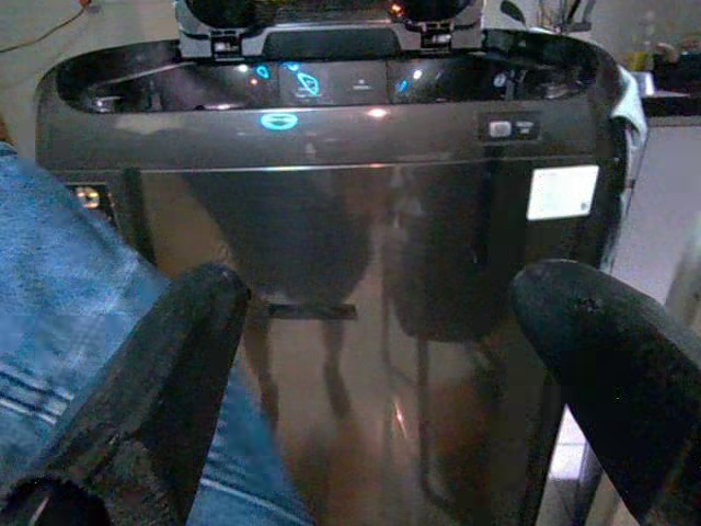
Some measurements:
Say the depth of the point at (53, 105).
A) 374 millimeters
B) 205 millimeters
A)
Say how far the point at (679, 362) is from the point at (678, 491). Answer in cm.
1.8 centimeters
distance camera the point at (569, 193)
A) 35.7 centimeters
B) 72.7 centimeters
A)
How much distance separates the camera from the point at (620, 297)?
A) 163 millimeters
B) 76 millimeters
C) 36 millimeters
B)
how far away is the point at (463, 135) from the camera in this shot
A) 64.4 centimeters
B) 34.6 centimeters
B)
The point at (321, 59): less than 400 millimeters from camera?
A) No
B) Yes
A)
